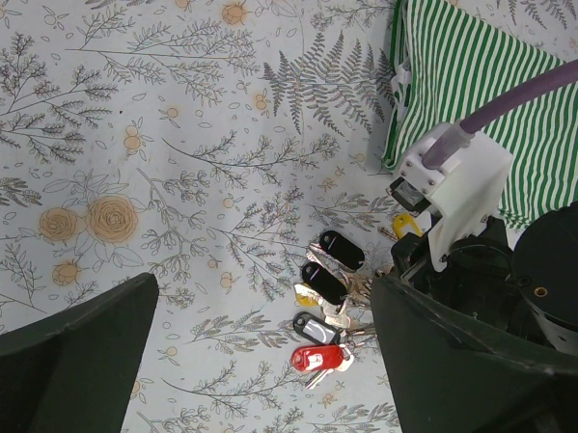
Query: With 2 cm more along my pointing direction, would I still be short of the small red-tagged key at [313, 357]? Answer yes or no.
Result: Yes
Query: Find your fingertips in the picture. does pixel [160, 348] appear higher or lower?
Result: Lower
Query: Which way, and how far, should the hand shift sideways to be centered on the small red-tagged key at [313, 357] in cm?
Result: Right 4.2 cm
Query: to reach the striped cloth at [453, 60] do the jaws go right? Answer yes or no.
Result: Yes
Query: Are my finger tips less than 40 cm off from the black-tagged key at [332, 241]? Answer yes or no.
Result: Yes
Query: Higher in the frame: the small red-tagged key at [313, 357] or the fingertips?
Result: The fingertips
